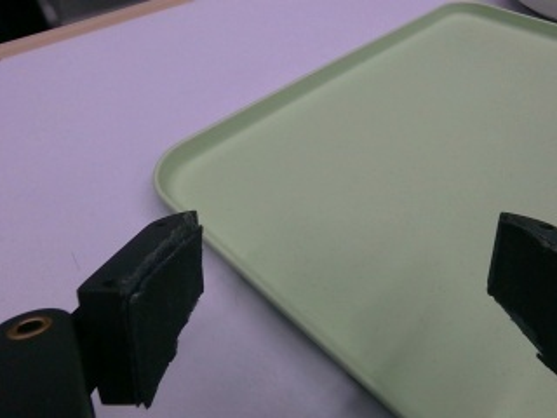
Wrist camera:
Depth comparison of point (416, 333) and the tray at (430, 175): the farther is the tray at (430, 175).
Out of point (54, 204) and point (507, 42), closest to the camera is point (54, 204).
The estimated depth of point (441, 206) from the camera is 21.0 centimetres.
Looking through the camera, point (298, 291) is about 18.2 centimetres away.
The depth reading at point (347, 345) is 16.3 centimetres.
